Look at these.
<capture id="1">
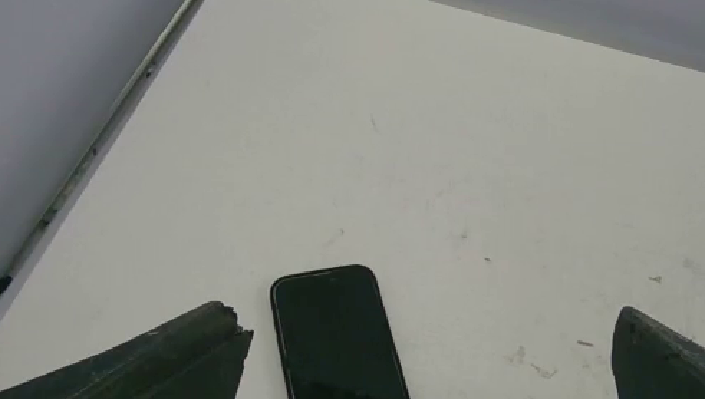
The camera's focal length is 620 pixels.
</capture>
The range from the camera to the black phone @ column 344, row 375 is 41 centimeters.
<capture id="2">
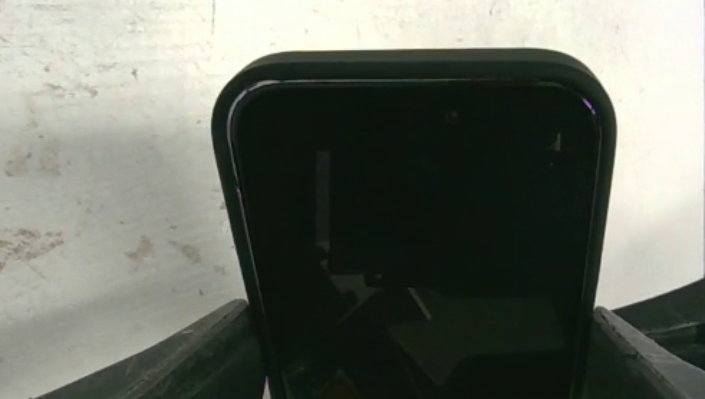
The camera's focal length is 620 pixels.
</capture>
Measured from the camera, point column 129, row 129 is 21 centimeters away.
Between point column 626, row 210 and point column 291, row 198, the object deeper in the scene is point column 626, row 210.
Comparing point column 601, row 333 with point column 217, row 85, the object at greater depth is point column 217, row 85.
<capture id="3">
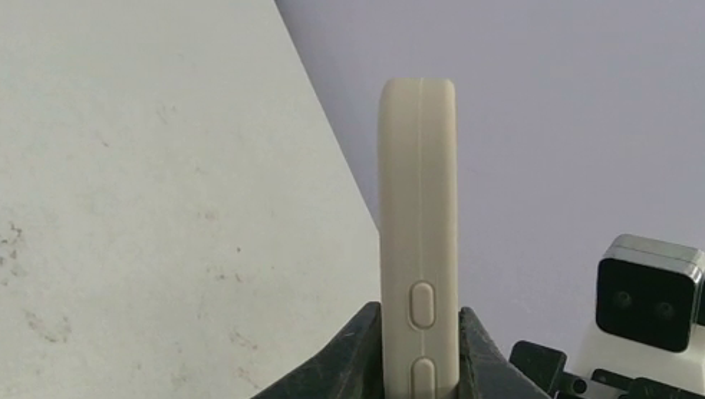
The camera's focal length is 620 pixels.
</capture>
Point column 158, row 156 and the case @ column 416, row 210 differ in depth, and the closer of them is the case @ column 416, row 210.
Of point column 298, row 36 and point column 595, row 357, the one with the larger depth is point column 298, row 36.
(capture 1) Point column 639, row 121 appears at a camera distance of 58 centimeters.
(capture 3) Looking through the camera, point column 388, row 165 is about 10 centimeters away.
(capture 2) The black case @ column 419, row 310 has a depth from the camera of 13 centimeters.
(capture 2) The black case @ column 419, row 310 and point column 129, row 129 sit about 12 centimeters from each other.
